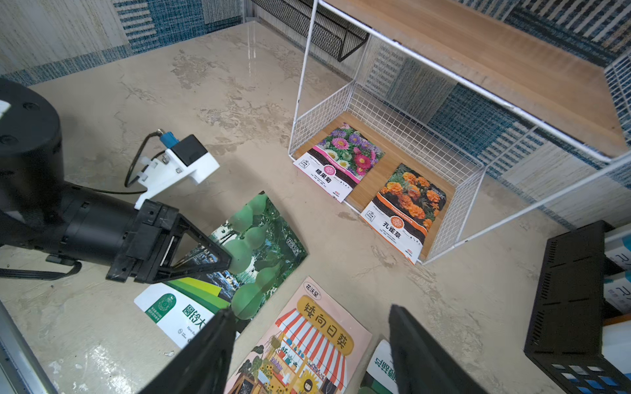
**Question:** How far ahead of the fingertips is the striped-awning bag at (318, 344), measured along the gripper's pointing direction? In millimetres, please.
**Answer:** 113 mm

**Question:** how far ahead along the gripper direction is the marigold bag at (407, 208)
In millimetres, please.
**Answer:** 298 mm

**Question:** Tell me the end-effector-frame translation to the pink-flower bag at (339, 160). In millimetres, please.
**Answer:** 51 mm right, 52 mm down and 364 mm forward

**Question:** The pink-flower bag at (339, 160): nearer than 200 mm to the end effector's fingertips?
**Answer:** No

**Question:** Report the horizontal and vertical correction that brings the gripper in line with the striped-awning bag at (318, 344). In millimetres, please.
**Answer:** 7 mm right and 202 mm down

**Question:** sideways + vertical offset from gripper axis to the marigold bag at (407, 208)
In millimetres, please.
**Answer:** 176 mm right and 117 mm down

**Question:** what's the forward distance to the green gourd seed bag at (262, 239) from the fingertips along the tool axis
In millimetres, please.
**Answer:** 179 mm

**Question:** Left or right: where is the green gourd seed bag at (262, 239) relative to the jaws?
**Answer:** Left

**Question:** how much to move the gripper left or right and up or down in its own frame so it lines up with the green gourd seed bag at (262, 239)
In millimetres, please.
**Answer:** 68 mm left and 95 mm down

